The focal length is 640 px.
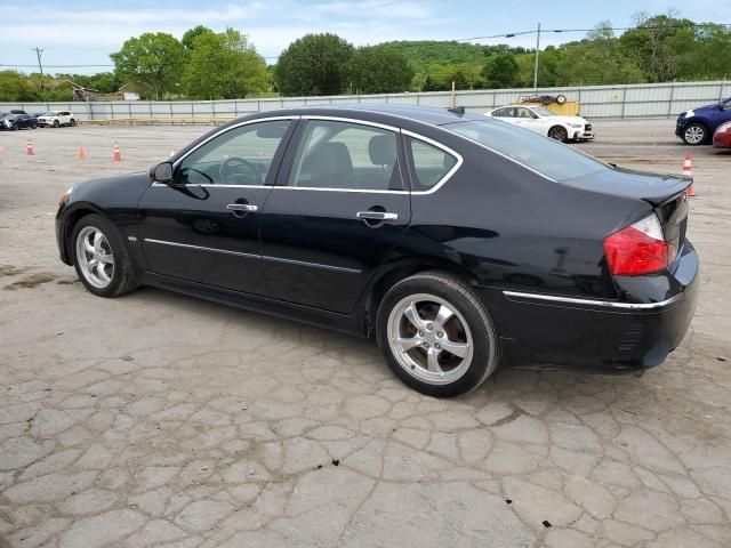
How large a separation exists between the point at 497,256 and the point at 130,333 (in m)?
2.77

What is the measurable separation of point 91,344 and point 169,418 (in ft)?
4.40

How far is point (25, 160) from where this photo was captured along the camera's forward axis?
20297 millimetres

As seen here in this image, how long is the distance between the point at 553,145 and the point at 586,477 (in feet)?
7.17

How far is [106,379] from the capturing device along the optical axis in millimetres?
3852

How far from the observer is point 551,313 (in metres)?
3.12

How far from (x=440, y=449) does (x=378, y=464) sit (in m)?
0.33

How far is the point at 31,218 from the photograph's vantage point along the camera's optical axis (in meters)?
9.34

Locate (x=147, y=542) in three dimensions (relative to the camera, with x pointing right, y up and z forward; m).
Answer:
(-0.84, -1.04, 2.46)

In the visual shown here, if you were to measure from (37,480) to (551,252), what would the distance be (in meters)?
2.59

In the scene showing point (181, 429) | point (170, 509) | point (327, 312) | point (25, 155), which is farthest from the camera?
point (25, 155)

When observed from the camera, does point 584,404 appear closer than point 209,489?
No

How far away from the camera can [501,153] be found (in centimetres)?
345

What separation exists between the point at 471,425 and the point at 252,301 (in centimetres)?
176

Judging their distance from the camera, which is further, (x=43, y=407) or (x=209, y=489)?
(x=43, y=407)

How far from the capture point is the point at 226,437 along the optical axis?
3.21m

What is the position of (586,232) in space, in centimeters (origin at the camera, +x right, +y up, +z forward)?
(104, 20, 302)

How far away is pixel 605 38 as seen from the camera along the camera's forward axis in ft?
246

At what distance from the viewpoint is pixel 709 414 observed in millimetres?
3412

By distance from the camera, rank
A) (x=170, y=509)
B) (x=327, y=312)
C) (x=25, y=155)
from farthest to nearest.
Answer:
(x=25, y=155)
(x=327, y=312)
(x=170, y=509)

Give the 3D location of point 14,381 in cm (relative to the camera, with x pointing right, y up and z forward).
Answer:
(-211, -65, 383)

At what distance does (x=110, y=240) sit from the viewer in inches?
201
